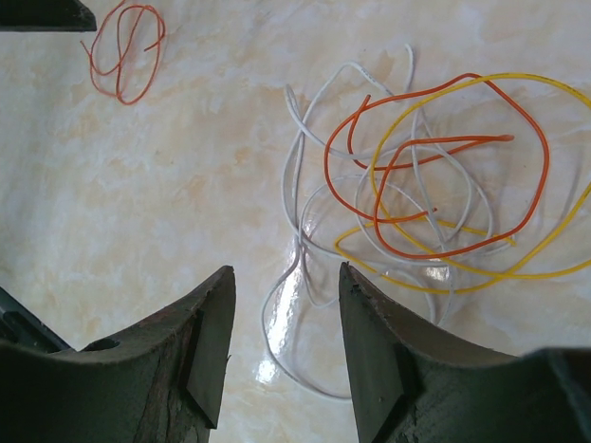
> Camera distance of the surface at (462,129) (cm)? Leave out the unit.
19.6
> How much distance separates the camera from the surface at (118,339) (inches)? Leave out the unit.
3.0
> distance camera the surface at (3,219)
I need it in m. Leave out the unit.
0.463
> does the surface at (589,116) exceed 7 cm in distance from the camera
yes
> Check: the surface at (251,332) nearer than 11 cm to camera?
no
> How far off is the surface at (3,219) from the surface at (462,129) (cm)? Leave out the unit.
53.0
